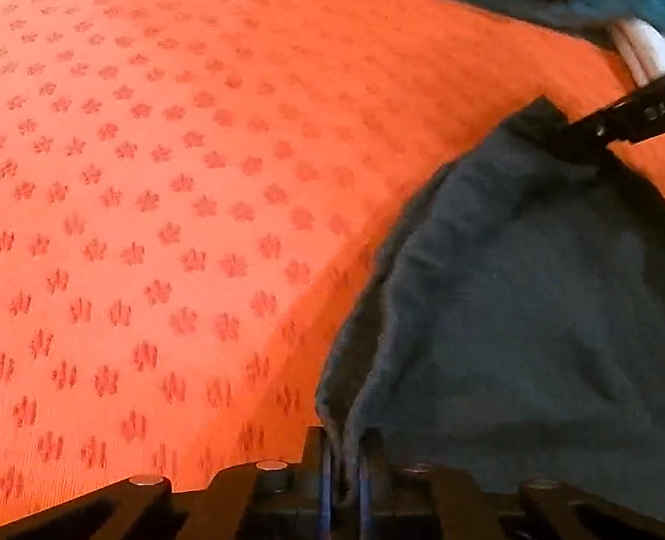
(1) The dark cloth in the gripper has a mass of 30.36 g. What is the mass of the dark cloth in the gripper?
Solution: The dark cloth has a mass of 30.36 g.
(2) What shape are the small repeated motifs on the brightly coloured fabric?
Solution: They are shaped like small flowers.
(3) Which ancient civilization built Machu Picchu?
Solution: The Inca
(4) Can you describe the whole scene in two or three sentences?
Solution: A bright orange fabric with a repeating pattern covers most of the background. On the right, a dark grey cloth is pinched by a black gripper at the bottom edge, and another black tool touches it near the upper right. Part of a bluish item and something pale can be seen in the top right corner.
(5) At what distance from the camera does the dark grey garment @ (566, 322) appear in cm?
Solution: 26.1 centimeters
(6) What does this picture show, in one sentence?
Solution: A black gripper holds the edge of a dark grey cloth over an orange patterned fabric surface.
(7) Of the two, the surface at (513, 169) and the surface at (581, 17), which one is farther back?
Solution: The surface at (581, 17)
